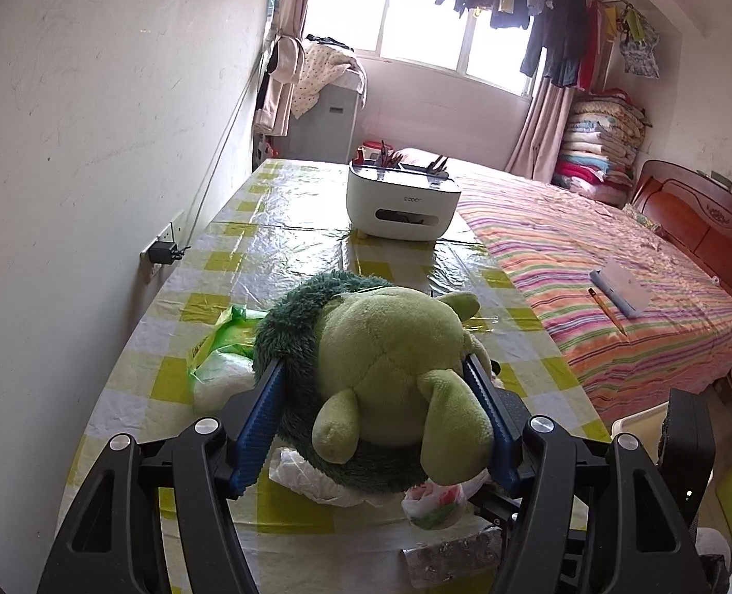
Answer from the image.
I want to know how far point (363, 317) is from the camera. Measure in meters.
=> 0.102 m
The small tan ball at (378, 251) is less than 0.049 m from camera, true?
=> small tan ball not visible
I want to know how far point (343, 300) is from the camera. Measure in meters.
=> 0.119 m
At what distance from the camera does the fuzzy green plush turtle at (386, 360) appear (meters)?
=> 0.095 m
